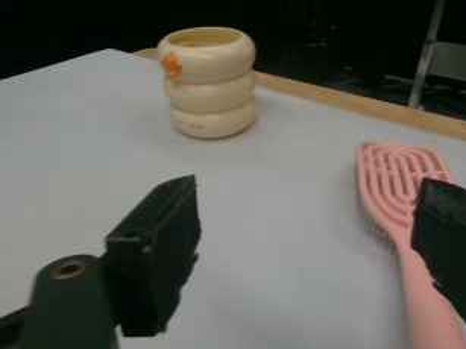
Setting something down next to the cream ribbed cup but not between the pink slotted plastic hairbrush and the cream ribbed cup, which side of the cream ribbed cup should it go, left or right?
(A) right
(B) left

(B) left

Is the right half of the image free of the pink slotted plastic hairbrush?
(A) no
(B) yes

(A) no

